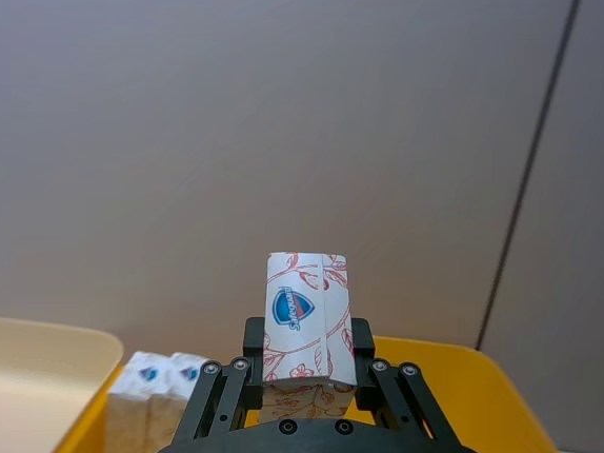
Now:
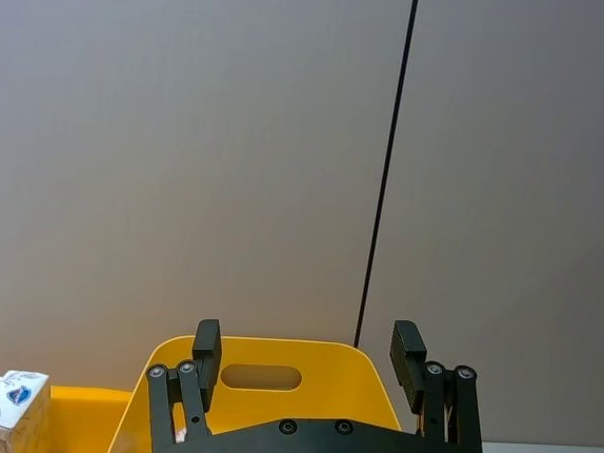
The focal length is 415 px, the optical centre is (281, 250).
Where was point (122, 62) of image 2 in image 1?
[293, 87]
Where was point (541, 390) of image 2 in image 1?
out of view
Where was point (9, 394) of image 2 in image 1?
[181, 372]
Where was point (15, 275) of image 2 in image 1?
[174, 270]
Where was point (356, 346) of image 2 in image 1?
[477, 348]
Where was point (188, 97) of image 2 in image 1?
[347, 117]
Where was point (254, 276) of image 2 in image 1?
[387, 279]
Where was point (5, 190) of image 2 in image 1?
[177, 196]
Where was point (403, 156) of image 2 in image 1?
[542, 172]
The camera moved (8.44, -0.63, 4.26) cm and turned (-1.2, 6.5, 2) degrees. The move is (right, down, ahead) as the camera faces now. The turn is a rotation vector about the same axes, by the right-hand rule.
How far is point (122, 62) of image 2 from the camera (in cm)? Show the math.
In image 1: (293, 87)
Lens distortion: small
Without the rotation = (293, 87) rotated by (1.2, -6.5, -2) degrees = (240, 77)
Parallax in x = 240 − 122 = 118 px
Pixels from centre = 240 − 281 = -41 px
Depth = (focal length × move right − pixels from centre × move ahead) ÷ parallax = (415 × 8.44 − (-41) × 4.26) ÷ 118 = (3502.6 − (-174.66)) ÷ 118 = 3677.26 ÷ 118 = 31.2 cm
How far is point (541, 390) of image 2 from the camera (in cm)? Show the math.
In image 1: out of view, so can't triangulate
Depth by eye ≈ 43.9 cm
